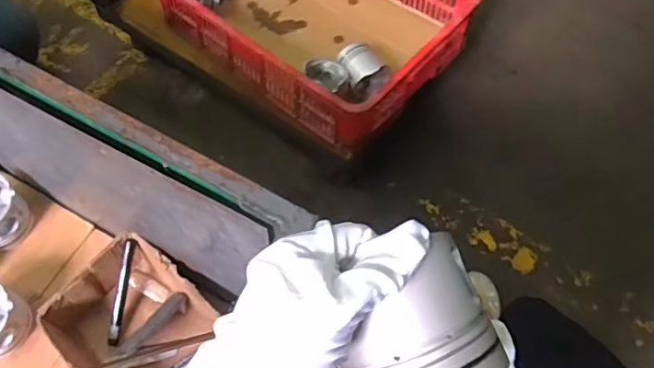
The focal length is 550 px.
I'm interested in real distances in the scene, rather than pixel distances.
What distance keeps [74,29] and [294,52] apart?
639 mm

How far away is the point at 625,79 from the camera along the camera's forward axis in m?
1.437

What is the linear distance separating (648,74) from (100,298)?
1.371 meters

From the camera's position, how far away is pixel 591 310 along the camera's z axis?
114.2cm

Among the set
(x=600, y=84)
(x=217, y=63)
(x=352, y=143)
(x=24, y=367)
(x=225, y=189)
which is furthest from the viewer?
(x=600, y=84)

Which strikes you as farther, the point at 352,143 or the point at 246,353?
the point at 352,143

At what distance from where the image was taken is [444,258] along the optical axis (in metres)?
0.303

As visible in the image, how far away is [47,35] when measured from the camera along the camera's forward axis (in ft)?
4.629

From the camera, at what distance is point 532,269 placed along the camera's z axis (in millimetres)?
1179

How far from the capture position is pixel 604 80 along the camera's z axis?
4.766 ft

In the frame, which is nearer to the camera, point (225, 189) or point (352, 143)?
point (225, 189)

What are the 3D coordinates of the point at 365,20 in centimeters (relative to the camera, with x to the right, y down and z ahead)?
(8.5, -37.2, 124.4)

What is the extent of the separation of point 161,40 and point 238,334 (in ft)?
3.655

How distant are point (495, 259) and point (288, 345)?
3.236ft

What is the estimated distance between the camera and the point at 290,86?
1.072m

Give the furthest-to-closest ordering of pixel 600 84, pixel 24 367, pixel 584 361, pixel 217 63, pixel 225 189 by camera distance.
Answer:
pixel 600 84 > pixel 217 63 > pixel 24 367 > pixel 584 361 > pixel 225 189

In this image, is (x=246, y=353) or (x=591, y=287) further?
(x=591, y=287)

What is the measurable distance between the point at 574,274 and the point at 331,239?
1040 millimetres

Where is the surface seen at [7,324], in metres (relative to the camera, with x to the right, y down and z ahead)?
(-0.417, 0.183, 0.690)

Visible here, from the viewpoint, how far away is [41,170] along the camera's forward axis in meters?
0.742

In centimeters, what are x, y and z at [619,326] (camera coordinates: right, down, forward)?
(57.5, 28.0, 113.6)

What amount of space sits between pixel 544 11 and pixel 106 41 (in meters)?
1.192

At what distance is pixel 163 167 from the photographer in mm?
486
